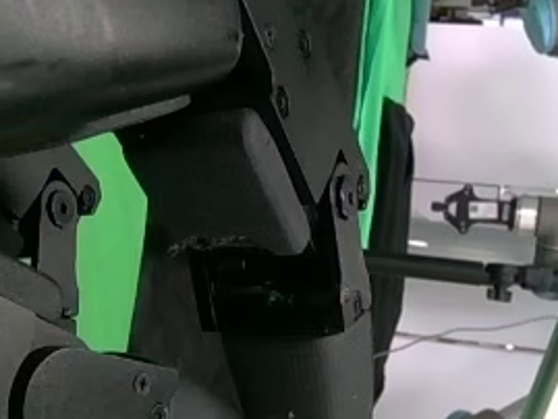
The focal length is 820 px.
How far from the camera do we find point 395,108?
1.252 m

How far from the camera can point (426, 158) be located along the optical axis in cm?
217.0

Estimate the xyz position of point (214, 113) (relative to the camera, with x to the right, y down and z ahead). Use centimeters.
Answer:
(-0.9, -1.3, 11.0)

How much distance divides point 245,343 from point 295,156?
0.118 ft

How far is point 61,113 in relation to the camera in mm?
78

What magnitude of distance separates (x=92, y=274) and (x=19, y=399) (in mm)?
366

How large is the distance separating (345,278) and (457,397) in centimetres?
207.1

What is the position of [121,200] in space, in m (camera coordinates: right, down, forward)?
(-0.096, -0.005, 0.494)

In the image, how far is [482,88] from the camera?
2.144 metres

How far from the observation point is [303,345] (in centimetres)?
13.0

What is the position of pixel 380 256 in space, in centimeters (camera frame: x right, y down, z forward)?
(10.9, 5.2, 88.8)

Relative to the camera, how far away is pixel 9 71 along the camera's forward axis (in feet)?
0.234

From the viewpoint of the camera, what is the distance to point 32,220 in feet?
0.425

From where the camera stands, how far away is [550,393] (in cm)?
149.8

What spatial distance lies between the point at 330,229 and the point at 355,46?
0.821 m

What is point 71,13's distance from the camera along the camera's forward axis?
77 millimetres
